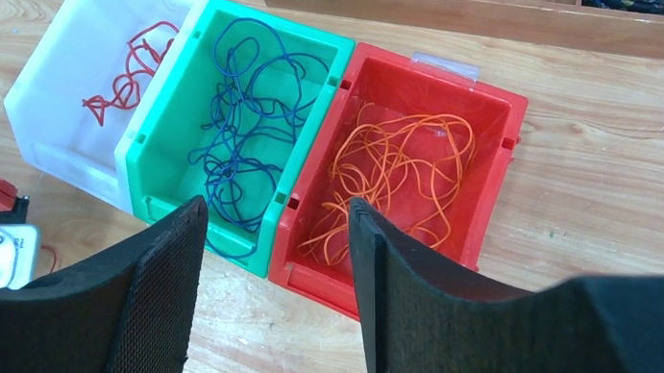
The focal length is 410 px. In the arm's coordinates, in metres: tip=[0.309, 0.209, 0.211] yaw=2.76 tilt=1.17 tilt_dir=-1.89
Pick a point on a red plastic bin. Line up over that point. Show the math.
Red plastic bin: at (407, 87)
Spot straight below the gripper: (320, 247)
Gap right in the picture ≈ 0.070 m
Gap up in the picture ≈ 0.111 m
Picture right, in the arm's axes = (cos(yaw), sin(yaw)) = (cos(2.76), sin(2.76)) = (-0.928, 0.372)
Picture up, in the arm's axes = (-sin(yaw), cos(yaw)) = (-0.372, -0.928)
Move = gap right * picture right + gap up * picture up = 0.070 * (-0.928, 0.372) + 0.111 * (-0.372, -0.928) = (-0.106, -0.077) m
Goal = tip + move = (0.309, 0.209) + (-0.106, -0.077) = (0.203, 0.132) m
Distance to move = sqrt((-0.106)^2 + (-0.077)^2) = 0.131 m
Lined up already (within 0.02 m)? 0.131 >= 0.02, so no
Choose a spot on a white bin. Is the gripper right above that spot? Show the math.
White bin: at (119, 0)
Spot straight below the gripper: (320, 247)
Gap right in the picture ≈ -0.177 m
Gap up in the picture ≈ 0.220 m
Picture right, in the arm's axes = (cos(yaw), sin(yaw)) = (cos(2.76), sin(2.76)) = (-0.928, 0.372)
Picture up, in the arm's axes = (-sin(yaw), cos(yaw)) = (-0.372, -0.928)
Move = gap right * picture right + gap up * picture up = -0.177 * (-0.928, 0.372) + 0.220 * (-0.372, -0.928) = (0.082, -0.270) m
Goal = tip + move = (0.309, 0.209) + (0.082, -0.270) = (0.391, -0.061) m
Distance to move = sqrt(0.082^2 + (-0.270)^2) = 0.282 m
Lined up (within 0.02 m)? 0.282 >= 0.02, so no
